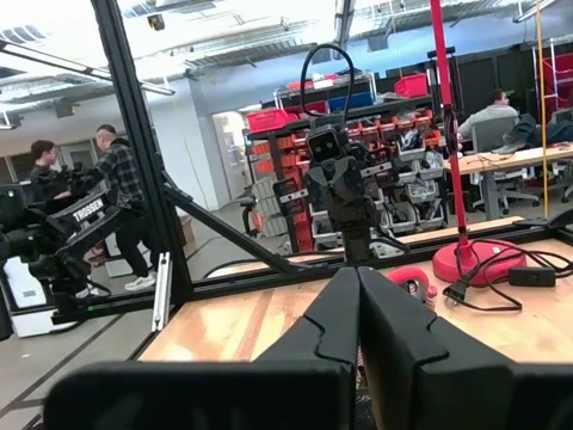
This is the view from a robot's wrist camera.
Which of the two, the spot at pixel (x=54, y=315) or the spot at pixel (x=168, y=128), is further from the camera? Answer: the spot at pixel (x=168, y=128)
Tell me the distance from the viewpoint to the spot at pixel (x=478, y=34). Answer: 4.50 metres
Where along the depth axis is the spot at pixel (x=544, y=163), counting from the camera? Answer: 1.92 metres
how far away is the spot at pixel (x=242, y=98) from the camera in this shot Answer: 5.10 metres
